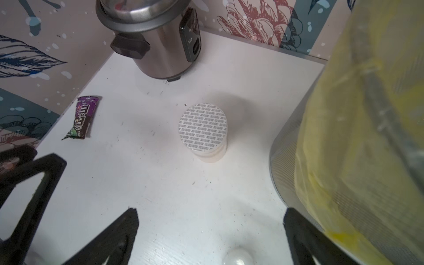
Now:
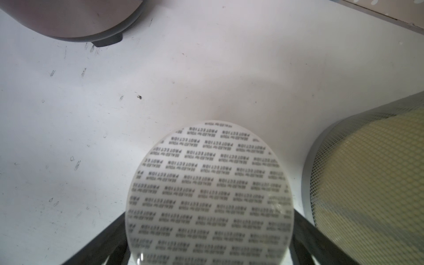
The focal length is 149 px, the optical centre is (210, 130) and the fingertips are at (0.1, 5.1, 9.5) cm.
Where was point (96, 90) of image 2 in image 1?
[166, 101]
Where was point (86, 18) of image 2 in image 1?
[169, 70]
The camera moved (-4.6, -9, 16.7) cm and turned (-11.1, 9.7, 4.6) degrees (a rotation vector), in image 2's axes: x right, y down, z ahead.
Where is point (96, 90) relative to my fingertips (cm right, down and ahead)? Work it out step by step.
Match in image 1: (166, 101)
Lens distortion: small
With the camera's turn undone = (166, 101) rotated by (11.1, -9.7, -4.6) degrees = (129, 71)
Parallax in x = 129 - 96 = 33 px
Pixels from centre = 129 - 210 = -81 px
Depth = (focal length * move right - pixels from centre * move ahead) / parallax = (149 * (-4.6) - (-81) * 16.7) / 33 = (-685.4 - (-1352.7)) / 33 = 667.3 / 33 = 20.2 cm
Right of the camera ~ -15.6 cm
Down from the camera ~ -5.1 cm
From the fingertips = (right, down, depth) - fingertips = (-15.6, -5.1, 20.2) - (0.1, 5.1, 9.5) = (-15.7, -10.2, 10.7) cm
Would the fingertips close on that exact spot? no
